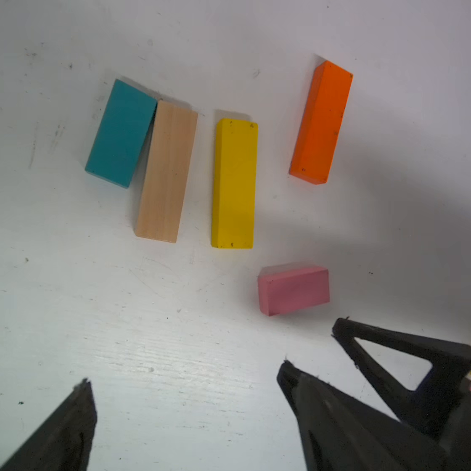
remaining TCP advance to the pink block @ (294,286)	12.4 centimetres.
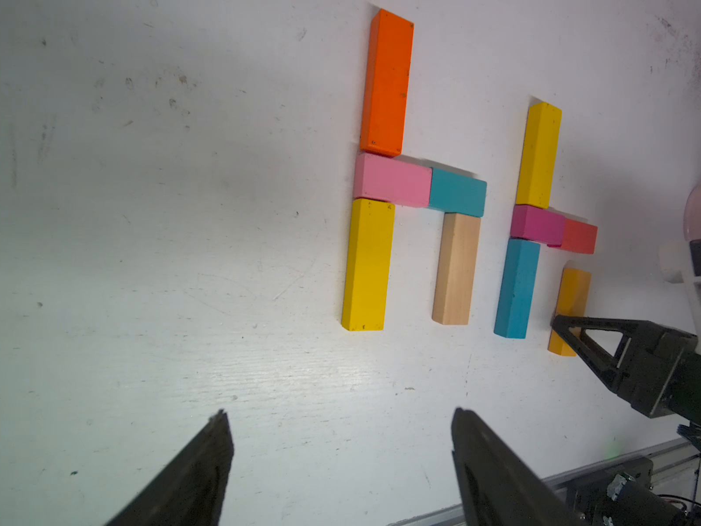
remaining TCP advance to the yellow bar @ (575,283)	21.4 centimetres.
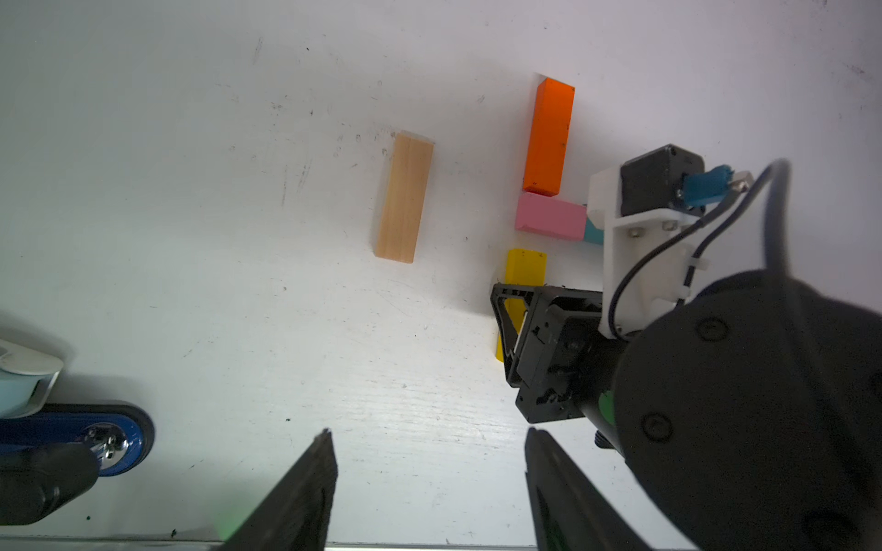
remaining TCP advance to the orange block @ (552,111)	22.5 centimetres.
